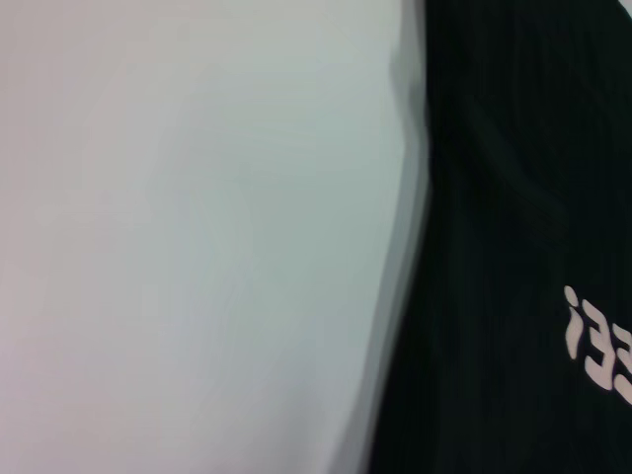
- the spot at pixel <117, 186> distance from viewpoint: 18.3 cm
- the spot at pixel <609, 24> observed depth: 61.6 cm
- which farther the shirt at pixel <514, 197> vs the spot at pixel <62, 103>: the shirt at pixel <514, 197>
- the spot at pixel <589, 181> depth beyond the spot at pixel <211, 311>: 26.1 cm
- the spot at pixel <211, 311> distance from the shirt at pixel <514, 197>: 22.8 cm
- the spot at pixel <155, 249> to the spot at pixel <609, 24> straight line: 60.0 cm
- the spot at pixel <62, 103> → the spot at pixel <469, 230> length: 20.7 cm
